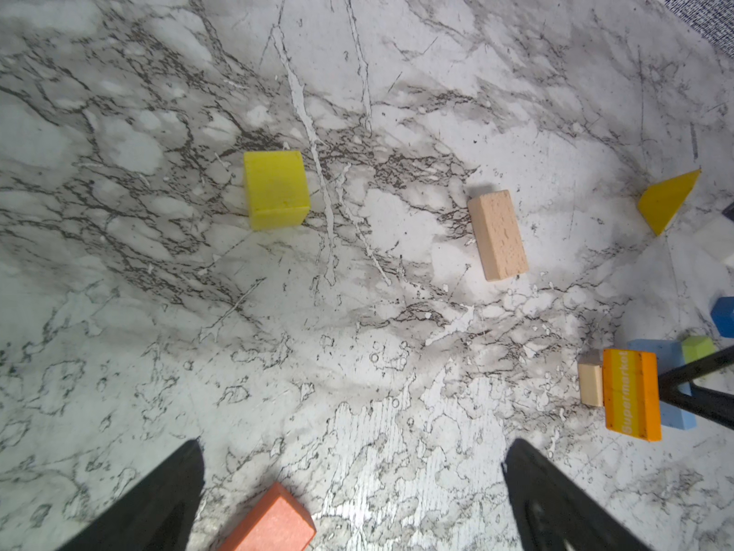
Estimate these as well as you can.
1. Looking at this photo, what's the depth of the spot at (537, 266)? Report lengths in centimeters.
26.0 centimeters
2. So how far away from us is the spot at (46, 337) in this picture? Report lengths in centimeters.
13.5 centimeters
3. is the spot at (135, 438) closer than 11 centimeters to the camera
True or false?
false
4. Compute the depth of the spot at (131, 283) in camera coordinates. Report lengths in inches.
5.9 inches
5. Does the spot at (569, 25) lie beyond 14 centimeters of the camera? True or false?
true
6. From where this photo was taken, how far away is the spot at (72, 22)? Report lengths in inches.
6.1 inches
